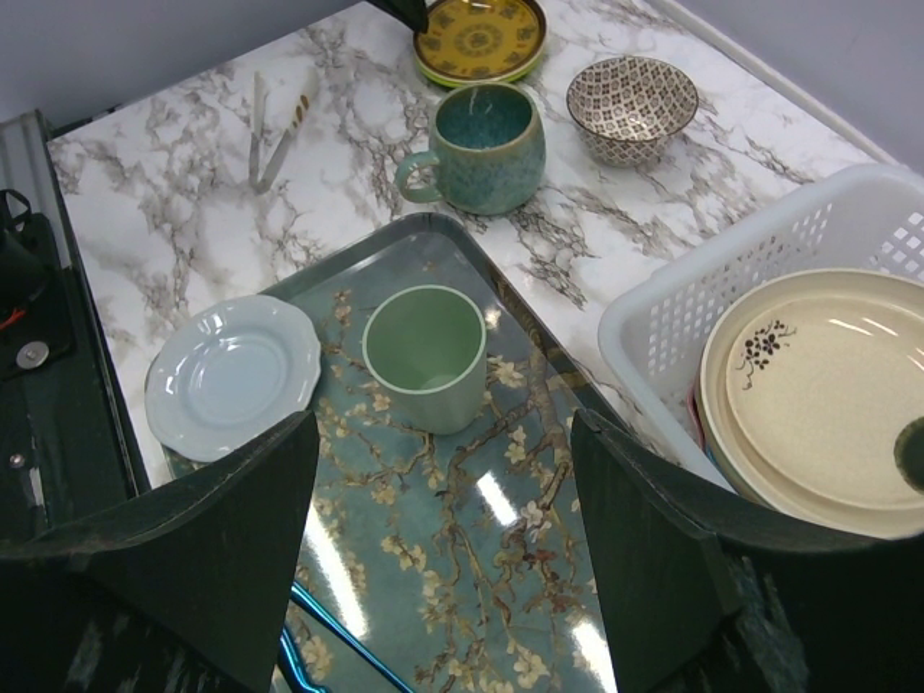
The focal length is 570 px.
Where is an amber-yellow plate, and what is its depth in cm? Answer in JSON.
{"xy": [480, 39], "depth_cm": 65.3}
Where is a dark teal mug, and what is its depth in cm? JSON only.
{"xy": [485, 155], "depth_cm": 46.8}
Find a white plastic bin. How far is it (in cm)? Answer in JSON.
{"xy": [858, 217], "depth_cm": 40.7}
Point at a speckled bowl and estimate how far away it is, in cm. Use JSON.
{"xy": [630, 101], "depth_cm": 55.5}
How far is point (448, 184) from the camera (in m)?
0.504
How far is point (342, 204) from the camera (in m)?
0.571
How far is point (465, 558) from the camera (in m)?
0.390
